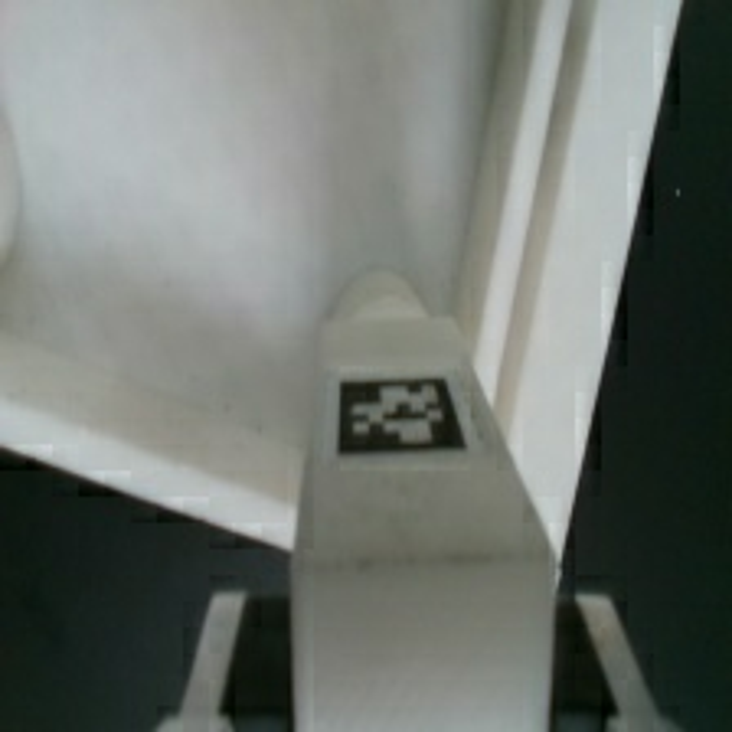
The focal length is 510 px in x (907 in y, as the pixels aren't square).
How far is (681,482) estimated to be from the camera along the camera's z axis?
17.1cm

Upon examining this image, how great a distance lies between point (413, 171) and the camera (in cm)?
14.6

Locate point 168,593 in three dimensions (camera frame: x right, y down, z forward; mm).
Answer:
(-61, 40, 157)

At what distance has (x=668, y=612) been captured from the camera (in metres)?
0.18

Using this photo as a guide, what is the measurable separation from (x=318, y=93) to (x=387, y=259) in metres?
0.03

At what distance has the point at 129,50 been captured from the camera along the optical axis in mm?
133

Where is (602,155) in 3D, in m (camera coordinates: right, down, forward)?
(0.056, -0.028, 0.125)

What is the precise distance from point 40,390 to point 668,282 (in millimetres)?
176

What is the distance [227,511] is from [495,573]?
0.258 feet

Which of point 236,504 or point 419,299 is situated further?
point 419,299

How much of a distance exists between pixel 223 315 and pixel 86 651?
73mm

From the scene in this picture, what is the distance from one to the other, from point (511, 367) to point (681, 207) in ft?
0.23

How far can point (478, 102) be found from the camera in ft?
0.48

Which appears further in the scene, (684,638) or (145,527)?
(684,638)

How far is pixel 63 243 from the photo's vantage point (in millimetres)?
138

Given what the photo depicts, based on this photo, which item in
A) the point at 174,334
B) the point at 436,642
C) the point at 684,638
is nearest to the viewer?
the point at 436,642

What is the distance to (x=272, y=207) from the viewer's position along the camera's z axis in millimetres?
142

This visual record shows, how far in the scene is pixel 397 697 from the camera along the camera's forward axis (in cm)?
6.4

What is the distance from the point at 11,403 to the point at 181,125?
55 mm

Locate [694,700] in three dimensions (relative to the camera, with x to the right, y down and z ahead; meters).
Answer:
(0.115, 0.069, 0.184)

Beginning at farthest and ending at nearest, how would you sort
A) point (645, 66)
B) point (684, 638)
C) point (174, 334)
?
point (684, 638)
point (174, 334)
point (645, 66)

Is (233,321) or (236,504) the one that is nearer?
(236,504)

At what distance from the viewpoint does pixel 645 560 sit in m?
0.17
